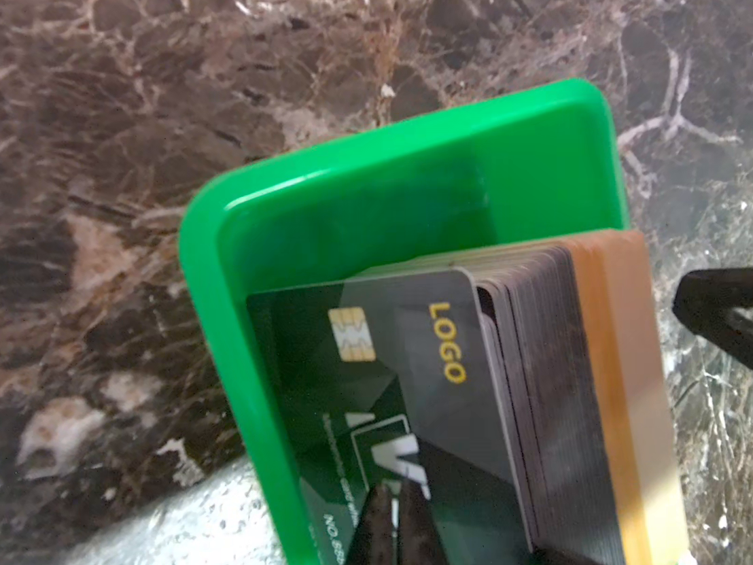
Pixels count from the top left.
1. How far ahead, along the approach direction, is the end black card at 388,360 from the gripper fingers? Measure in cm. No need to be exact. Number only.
1
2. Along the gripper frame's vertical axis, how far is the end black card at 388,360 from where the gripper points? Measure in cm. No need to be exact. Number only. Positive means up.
3
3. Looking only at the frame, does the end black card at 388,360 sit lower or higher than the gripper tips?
higher
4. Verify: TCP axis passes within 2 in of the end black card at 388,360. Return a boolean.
true
